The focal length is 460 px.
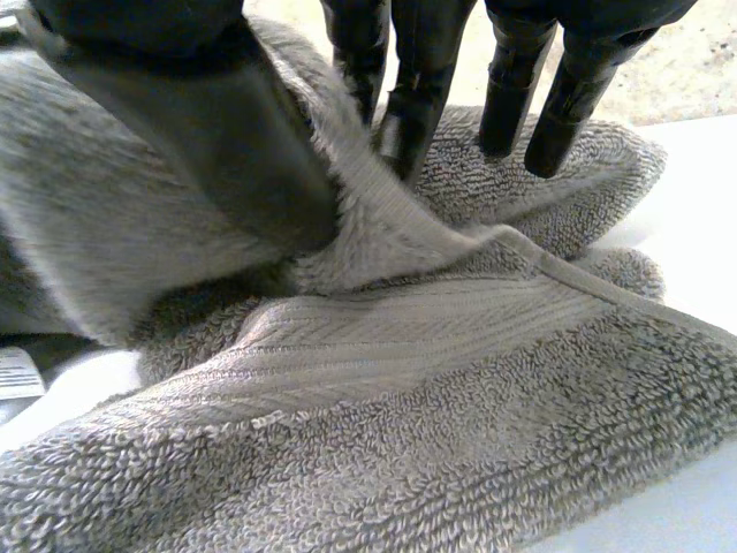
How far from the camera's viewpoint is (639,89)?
0.568 m

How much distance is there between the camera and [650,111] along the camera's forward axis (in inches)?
22.53

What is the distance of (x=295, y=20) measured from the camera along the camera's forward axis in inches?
31.23

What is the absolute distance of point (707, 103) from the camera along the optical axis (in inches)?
21.18

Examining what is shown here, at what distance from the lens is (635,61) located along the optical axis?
0.561 m

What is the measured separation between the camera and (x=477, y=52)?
656mm

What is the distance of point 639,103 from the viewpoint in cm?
57.4

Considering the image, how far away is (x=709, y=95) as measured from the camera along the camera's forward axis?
534 millimetres

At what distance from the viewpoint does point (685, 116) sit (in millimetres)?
555
